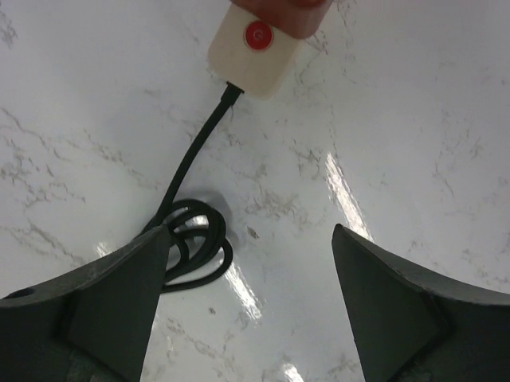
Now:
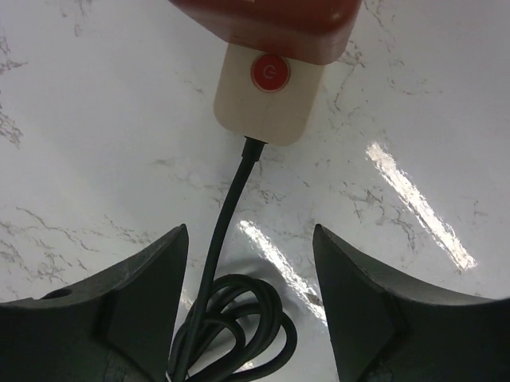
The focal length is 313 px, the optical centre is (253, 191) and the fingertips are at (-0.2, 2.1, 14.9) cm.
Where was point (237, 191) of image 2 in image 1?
[208, 130]
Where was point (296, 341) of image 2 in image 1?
[231, 262]
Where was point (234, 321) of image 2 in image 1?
[183, 240]
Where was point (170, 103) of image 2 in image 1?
[169, 43]
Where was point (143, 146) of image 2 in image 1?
[136, 74]
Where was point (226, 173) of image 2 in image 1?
[202, 114]
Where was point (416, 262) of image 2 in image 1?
[333, 213]
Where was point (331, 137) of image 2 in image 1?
[292, 102]
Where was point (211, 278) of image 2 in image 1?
[171, 200]
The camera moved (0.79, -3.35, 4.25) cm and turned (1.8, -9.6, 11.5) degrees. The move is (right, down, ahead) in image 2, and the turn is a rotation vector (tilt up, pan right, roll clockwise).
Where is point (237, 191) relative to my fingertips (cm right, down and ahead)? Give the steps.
Same point in image 1: (208, 130)
Lens distortion: small
With the camera's turn undone = (208, 130) rotated by (-1.8, 9.6, -11.5) degrees = (250, 146)
Disparity in y = 146 − 191 = -45 px
Pixels from centre = 146 − 191 = -45 px
Depth = (focal length × move down − pixels from centre × move ahead) / disparity = (313 × (-3.35) − (-45) × 4.25) / (-45) = (-1048.55 − (-191.25)) / (-45) = -857.3 / (-45) = 19.1 cm
Right of the camera = (x − centre x) × depth / focal length = (237 − 253) × 19.1 / 313 = -1.0 cm
Down from the camera = (y − centre y) × depth / focal length = (191 − 191) × 19.1 / 313 = 0.0 cm
Offset = (right, down, depth) − fingertips = (-1.0, 0.0, 19.1) − (-0.2, 2.1, 14.9) = (-0.8, -2.1, 4.2) cm
Is that point where the fingertips would close? no
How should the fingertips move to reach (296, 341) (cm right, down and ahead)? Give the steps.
Same point in image 1: (231, 262)
Lens distortion: small
With the camera's turn undone = (231, 262) rotated by (-1.8, 9.6, -11.5) degrees = (299, 271)
Disparity in y = 271 − 341 = -70 px
Pixels from centre = 271 − 191 = 80 px
Depth = (focal length × move down − pixels from centre × move ahead) / disparity = (313 × (-3.35) − 80 × 4.25) / (-70) = (-1048.55 − 340) / (-70) = -1388.55 / (-70) = 19.8 cm
Right of the camera = (x − centre x) × depth / focal length = (296 − 253) × 19.8 / 313 = 2.7 cm
Down from the camera = (y − centre y) × depth / focal length = (341 − 191) × 19.8 / 313 = 9.5 cm
Offset = (right, down, depth) − fingertips = (2.7, 9.5, 19.8) − (-0.2, 2.1, 14.9) = (2.9, 7.4, 4.9) cm
Is that point where the fingertips would close? no
